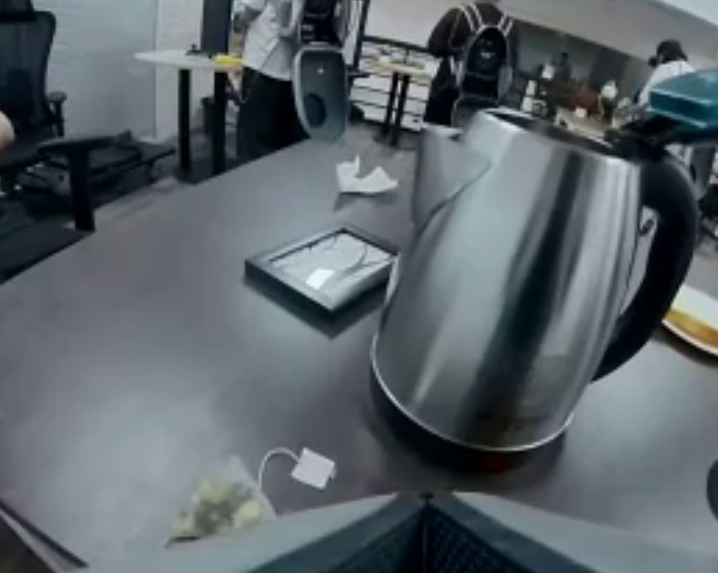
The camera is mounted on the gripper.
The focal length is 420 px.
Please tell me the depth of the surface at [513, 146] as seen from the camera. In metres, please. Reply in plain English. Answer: The estimated depth of the surface at [513, 146] from the camera is 0.203 metres.
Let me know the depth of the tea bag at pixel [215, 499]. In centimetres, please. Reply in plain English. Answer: The tea bag at pixel [215, 499] sits 23.7 centimetres from the camera.
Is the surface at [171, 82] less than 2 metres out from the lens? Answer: no
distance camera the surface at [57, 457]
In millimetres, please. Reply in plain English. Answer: The camera sees the surface at [57, 457] at a depth of 236 millimetres.
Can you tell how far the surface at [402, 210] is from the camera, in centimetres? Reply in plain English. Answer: The camera is separated from the surface at [402, 210] by 63.1 centimetres.
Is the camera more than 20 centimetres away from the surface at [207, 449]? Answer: yes
